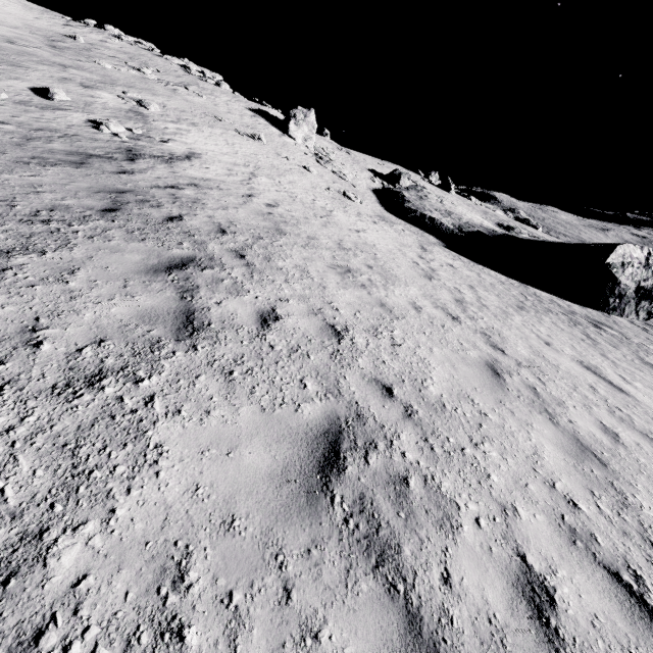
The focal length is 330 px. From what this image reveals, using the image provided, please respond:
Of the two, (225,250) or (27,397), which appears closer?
(27,397)

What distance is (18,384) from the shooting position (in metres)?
2.80

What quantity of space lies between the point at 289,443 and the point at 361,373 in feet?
5.25

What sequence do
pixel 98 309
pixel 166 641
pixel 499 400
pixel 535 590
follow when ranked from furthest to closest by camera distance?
pixel 499 400, pixel 98 309, pixel 535 590, pixel 166 641

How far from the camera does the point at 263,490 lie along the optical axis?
266 centimetres

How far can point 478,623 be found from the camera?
7.50ft

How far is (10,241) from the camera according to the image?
464 cm

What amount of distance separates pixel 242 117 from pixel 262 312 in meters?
29.6

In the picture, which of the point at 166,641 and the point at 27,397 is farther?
the point at 27,397

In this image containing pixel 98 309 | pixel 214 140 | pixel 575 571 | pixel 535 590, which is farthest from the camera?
pixel 214 140

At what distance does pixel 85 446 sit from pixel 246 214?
830 centimetres

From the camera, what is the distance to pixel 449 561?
2.60 meters

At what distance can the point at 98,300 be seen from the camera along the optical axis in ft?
13.4

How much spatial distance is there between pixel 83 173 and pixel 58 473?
29.5 ft

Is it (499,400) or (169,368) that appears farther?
(499,400)

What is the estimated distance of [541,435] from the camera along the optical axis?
4.60 m

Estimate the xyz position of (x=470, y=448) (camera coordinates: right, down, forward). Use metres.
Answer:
(1.68, 1.42, 3.79)

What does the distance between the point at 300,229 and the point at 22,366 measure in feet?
28.1

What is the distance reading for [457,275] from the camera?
14188 millimetres

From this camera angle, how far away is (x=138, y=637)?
1765mm

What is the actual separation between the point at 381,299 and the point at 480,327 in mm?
2761

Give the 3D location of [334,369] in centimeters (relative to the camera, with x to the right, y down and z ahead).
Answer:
(10, 57, 430)

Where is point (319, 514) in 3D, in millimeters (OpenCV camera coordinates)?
(-53, 1512, 2623)
